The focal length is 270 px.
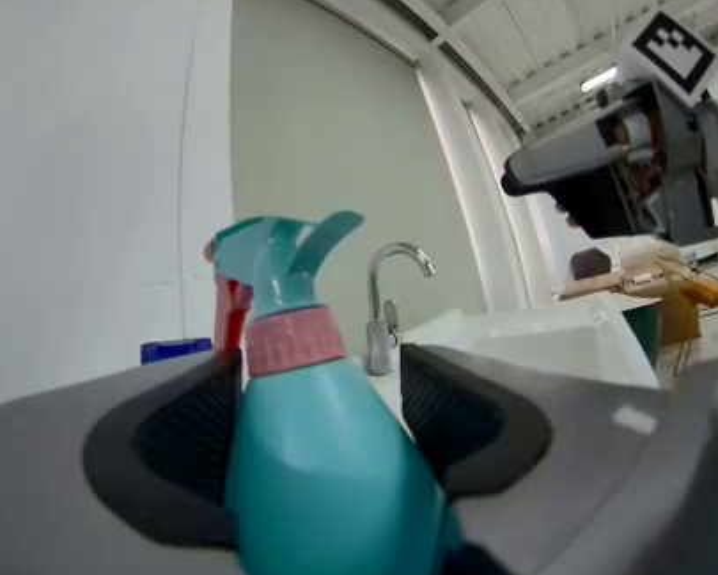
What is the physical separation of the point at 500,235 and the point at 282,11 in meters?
1.617

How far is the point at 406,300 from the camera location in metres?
1.009

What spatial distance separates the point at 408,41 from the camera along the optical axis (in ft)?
4.422

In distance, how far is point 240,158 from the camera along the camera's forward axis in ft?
1.938

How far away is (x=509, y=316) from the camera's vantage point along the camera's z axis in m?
0.747

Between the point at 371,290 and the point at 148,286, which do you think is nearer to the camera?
the point at 148,286

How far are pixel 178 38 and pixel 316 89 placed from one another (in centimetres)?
58.6

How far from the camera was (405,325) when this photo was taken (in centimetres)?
98.4

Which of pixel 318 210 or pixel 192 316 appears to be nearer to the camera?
pixel 192 316

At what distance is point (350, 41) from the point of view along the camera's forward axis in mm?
1085

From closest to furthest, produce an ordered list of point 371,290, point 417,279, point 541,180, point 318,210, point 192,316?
point 541,180
point 192,316
point 371,290
point 318,210
point 417,279

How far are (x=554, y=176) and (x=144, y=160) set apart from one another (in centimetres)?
52.7

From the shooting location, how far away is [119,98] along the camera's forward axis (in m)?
0.280

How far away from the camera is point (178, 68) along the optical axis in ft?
1.182

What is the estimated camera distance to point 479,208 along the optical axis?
148.1 centimetres

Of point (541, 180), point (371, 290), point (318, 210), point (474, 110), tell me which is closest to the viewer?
point (541, 180)

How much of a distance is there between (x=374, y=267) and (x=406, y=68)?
5.894 ft

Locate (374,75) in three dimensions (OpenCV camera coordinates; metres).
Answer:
(0.128, -1.129, 1.167)

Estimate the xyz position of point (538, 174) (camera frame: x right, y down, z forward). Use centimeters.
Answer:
(10.6, -5.9, 13.5)

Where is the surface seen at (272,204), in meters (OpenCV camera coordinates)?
(-0.227, -0.213, 0.651)

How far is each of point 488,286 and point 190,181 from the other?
1.512 meters

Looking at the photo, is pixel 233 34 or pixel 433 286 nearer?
pixel 233 34

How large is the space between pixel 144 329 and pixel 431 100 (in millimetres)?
2001
